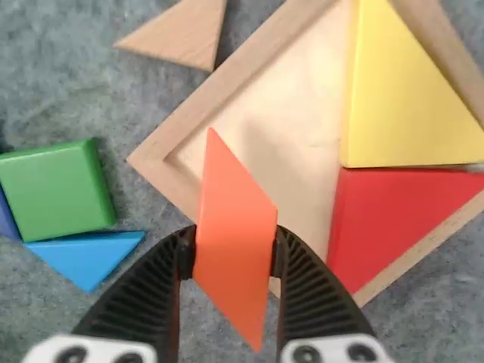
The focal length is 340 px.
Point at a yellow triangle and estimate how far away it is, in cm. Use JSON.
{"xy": [401, 98], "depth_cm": 13.7}
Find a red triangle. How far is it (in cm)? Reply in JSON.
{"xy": [393, 219], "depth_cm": 15.3}
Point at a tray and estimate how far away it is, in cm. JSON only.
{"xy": [280, 136], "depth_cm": 14.3}
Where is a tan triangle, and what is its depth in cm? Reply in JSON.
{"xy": [185, 34], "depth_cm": 12.2}
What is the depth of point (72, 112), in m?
0.134
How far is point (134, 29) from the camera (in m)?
0.127
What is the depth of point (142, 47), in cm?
12.2
